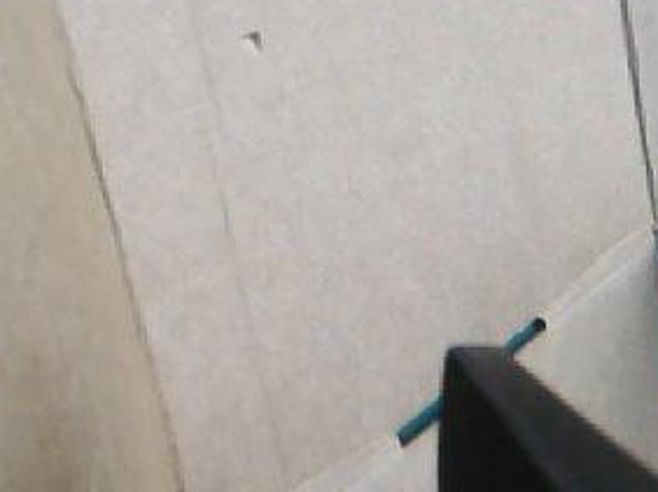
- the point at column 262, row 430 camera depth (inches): 8.4
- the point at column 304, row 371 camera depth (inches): 8.8
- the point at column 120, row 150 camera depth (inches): 7.3
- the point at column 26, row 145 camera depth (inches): 5.1
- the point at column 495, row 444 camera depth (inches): 4.1
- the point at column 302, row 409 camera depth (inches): 8.8
